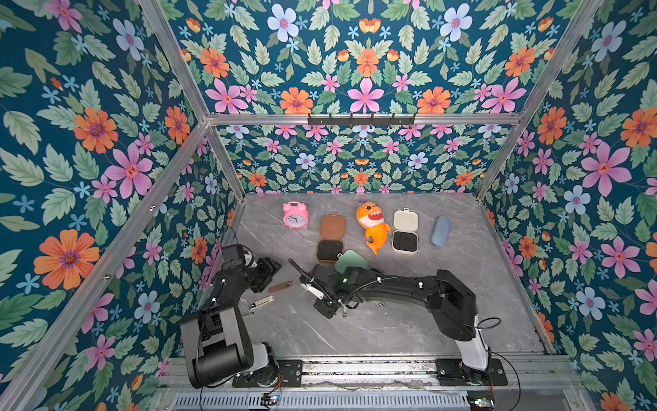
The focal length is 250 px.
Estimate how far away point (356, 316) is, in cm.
86.6
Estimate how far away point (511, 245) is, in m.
1.05
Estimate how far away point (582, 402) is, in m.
0.72
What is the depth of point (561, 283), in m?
0.82
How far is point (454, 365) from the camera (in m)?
0.76
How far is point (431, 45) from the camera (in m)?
0.77
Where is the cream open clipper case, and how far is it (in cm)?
(405, 234), 106.3 cm
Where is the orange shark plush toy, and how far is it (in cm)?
(370, 216), 103.1 cm
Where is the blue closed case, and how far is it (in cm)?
(442, 225), 108.8 cm
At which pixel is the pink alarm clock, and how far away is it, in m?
(296, 214), 1.042 m
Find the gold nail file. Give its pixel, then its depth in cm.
(256, 304), 87.8 cm
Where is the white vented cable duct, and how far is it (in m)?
(182, 401), 0.714 m
